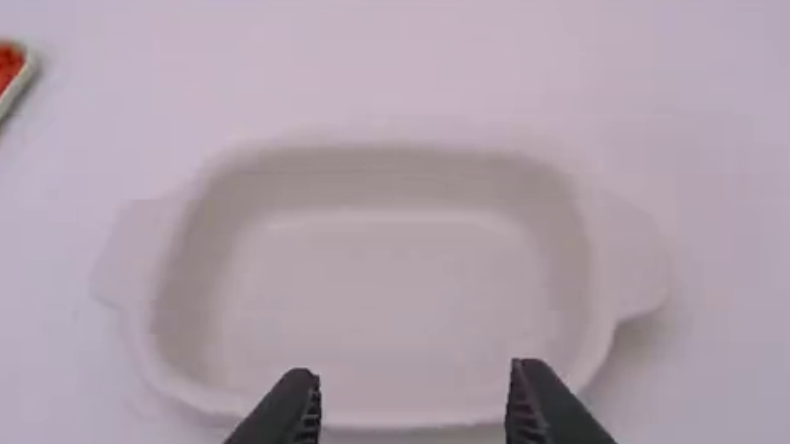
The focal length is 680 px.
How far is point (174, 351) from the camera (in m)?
0.28
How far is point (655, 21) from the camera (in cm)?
46.7
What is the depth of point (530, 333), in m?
0.30
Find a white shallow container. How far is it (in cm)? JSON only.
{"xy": [393, 266], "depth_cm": 33.4}
